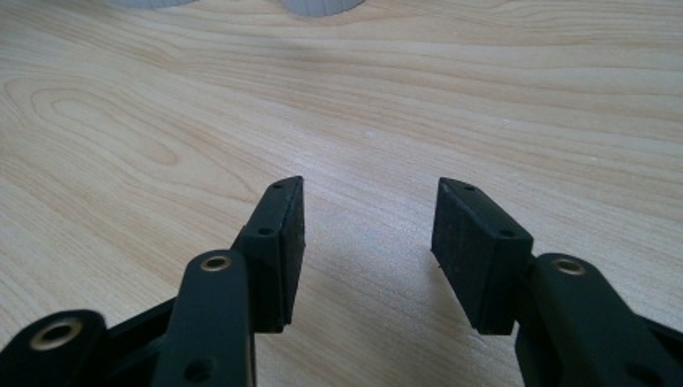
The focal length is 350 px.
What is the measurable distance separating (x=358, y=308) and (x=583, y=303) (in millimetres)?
65

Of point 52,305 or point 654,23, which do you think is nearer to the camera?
point 52,305

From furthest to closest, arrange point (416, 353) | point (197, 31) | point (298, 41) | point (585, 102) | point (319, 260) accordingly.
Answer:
point (197, 31), point (298, 41), point (585, 102), point (319, 260), point (416, 353)

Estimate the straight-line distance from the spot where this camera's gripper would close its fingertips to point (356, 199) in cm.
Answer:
1.9

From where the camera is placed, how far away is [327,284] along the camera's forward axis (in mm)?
114

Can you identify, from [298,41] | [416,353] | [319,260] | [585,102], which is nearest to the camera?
[416,353]

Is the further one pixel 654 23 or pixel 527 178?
pixel 654 23

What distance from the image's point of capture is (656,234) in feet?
0.354

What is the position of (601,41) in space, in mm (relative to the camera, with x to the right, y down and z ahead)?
(118, -69, 158)

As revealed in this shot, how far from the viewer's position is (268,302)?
0.075m

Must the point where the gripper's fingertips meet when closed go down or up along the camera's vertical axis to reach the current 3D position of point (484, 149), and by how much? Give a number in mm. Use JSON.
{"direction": "up", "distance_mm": 24}

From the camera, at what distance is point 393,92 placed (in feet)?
0.520

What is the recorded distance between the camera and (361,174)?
136 mm

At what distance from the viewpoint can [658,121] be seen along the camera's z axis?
0.427 feet

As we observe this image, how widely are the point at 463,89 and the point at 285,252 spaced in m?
0.117

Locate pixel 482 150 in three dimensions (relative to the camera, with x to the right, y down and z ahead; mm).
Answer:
(54, -16, 135)

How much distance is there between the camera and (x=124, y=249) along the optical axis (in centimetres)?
13.3

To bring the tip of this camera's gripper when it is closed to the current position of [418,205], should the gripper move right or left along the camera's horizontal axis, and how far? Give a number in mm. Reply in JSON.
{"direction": "right", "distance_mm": 19}

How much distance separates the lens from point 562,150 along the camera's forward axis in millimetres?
129

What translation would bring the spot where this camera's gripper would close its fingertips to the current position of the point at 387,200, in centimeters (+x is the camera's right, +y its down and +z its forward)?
(0.8, -0.4, 1.6)

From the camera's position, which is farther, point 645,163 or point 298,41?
point 298,41

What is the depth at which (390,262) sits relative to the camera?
11.5 cm

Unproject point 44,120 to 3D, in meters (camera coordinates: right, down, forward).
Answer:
(-0.159, -0.039, 0.187)

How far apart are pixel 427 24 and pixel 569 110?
0.084m

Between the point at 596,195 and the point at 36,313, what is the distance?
200 mm

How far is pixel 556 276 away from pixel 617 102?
0.377 ft
